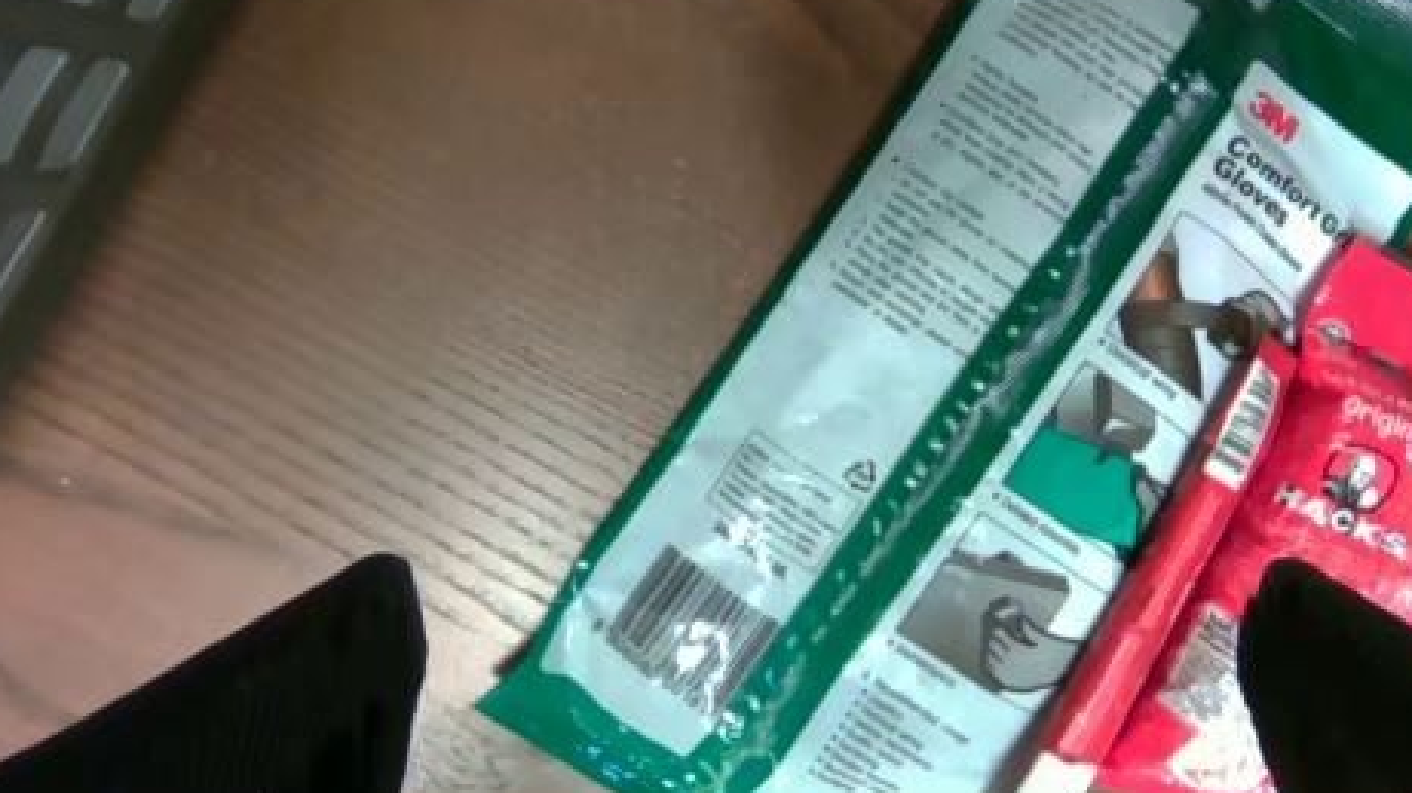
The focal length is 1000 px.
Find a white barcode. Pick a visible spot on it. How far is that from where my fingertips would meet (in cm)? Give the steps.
Where the fingertips would meet: at (815, 613), depth ≈ 9.5 cm
White barcode: at (690, 632), depth ≈ 25.9 cm
Forward = object depth - fingertip depth = 25.9 - 9.5 = 16.4 cm
Right of the fingertips ≈ -3.4 cm
Down from the fingertips ≈ 6.3 cm
Distance = √(forward² + right² + down²) = √(16.4² + (-3.4)² + 6.3²) = 17.9 cm
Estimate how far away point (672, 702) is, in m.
0.259
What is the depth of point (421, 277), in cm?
26.7
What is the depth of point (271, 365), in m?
0.265
